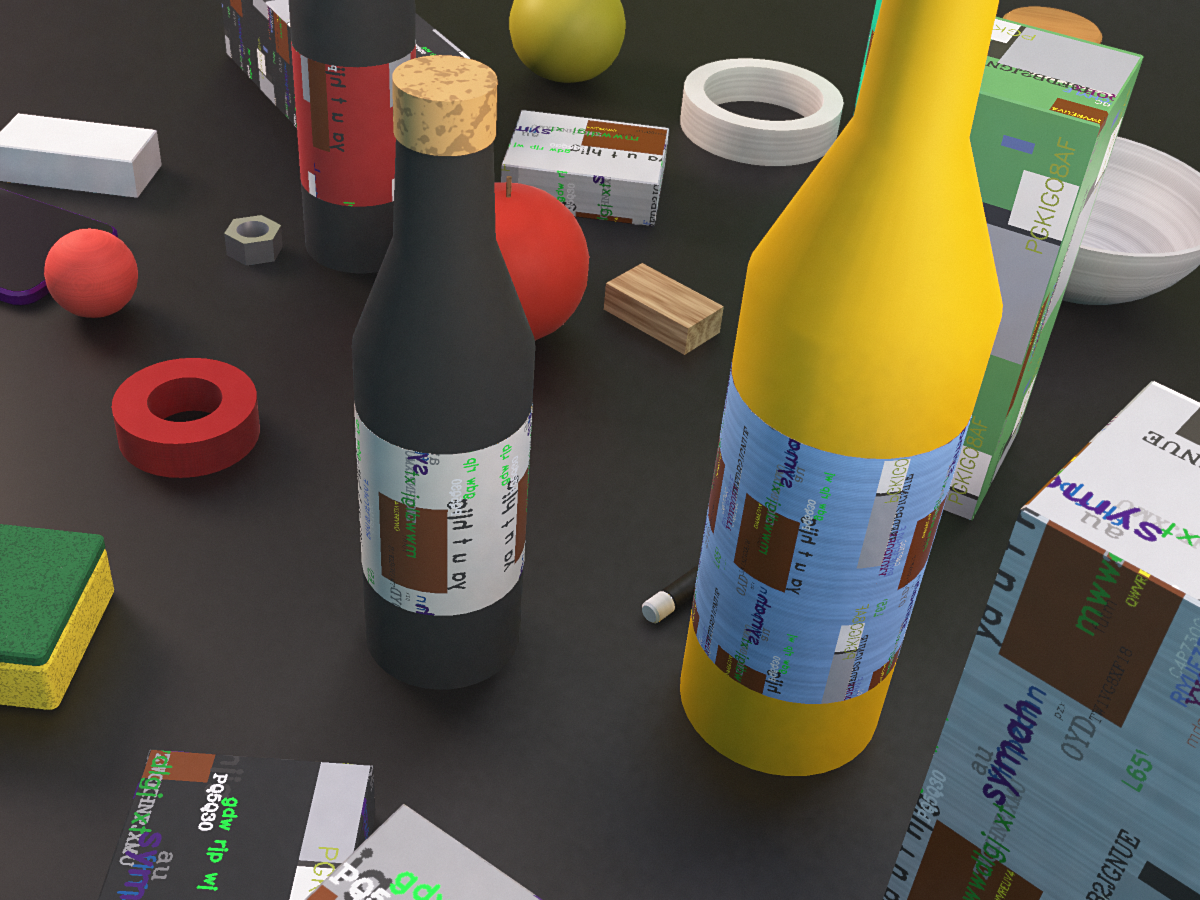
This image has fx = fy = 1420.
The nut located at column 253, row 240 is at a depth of 0.73 m.
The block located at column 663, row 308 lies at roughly 0.71 m from the camera.
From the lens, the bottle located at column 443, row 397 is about 0.44 m away.
